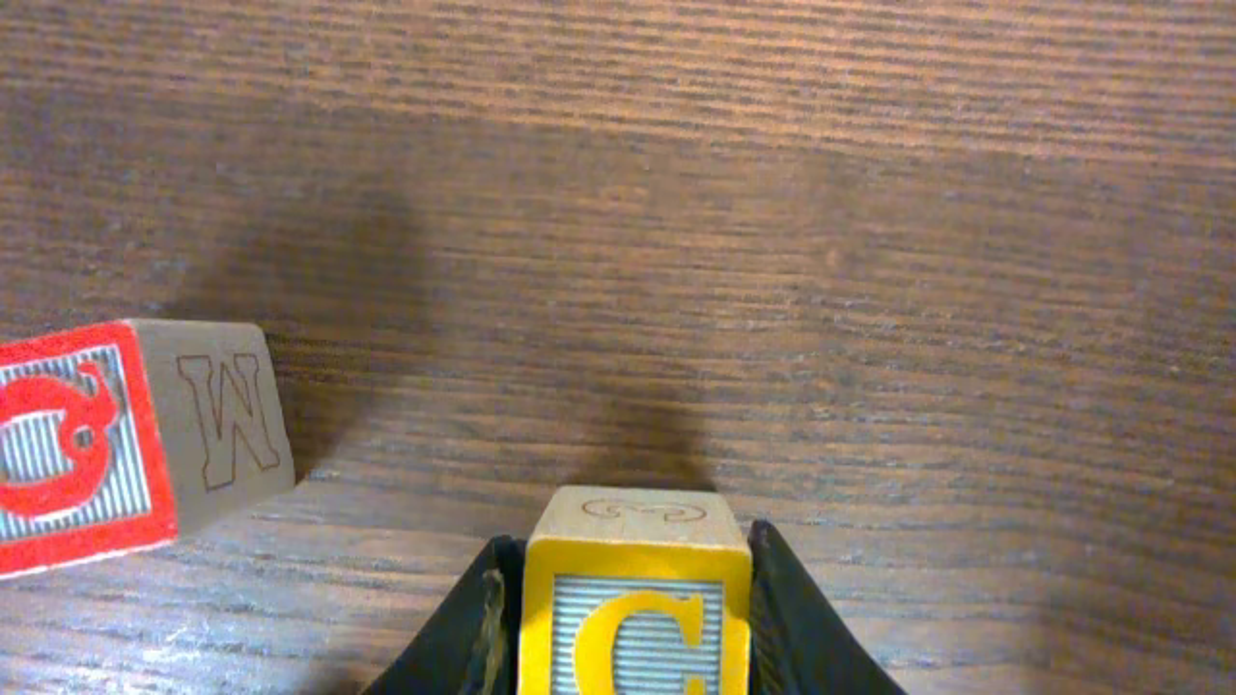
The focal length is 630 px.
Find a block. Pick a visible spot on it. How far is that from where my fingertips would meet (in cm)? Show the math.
Where the fingertips would meet: pixel (611, 570), depth ≈ 9.5 cm
Block: pixel (638, 570), depth ≈ 8.1 cm
Ahead = object depth - fingertip depth = 8.1 - 9.5 = -1.4 cm
Right of the fingertips ≈ 0.4 cm
Down from the fingertips ≈ -0.5 cm
Distance = sqrt(ahead^2 + right^2 + down^2) = sqrt((-1.4)^2 + 0.4^2 + (-0.5)^2) = 1.5 cm
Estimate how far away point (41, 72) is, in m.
0.117
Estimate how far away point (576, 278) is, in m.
0.115
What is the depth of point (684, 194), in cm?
11.5
